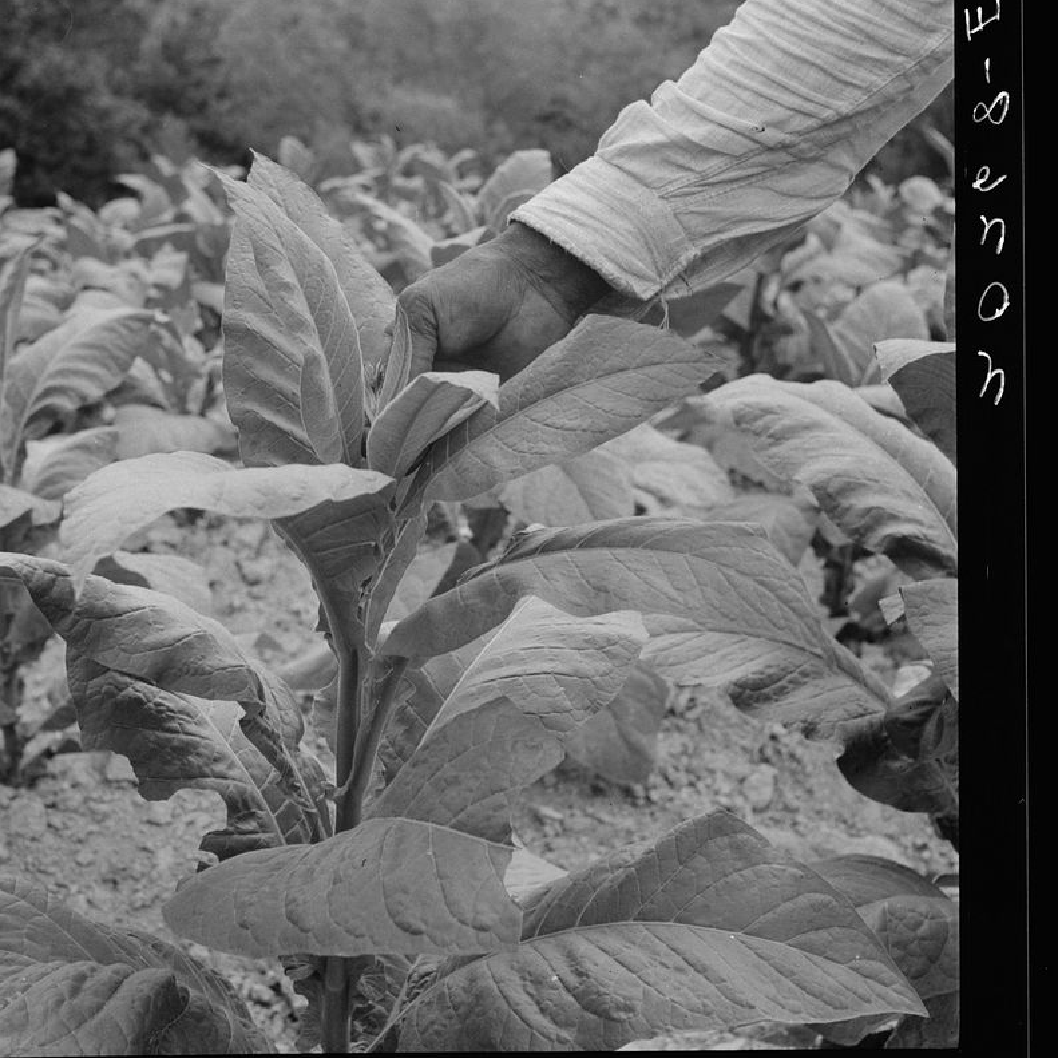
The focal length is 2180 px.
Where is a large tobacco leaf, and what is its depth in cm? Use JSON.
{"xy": [665, 954], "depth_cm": 140.4}
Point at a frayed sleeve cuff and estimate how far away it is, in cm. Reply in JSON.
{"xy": [611, 228], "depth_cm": 153.2}
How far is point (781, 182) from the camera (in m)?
1.604
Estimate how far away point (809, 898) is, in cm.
142.8
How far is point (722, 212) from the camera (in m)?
1.588
